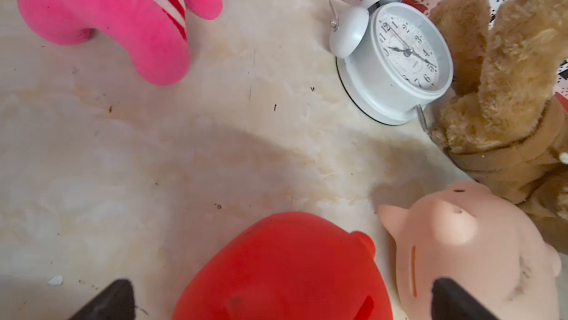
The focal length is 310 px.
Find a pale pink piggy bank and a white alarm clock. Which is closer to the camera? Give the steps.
Pale pink piggy bank: pixel (465, 237), depth ~ 20.8 cm
White alarm clock: pixel (388, 45), depth ~ 30.8 cm
Comparison: 20.8 < 30.8
Closer to the camera: pale pink piggy bank
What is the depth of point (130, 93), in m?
0.231
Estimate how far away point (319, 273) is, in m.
0.142
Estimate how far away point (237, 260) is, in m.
0.146
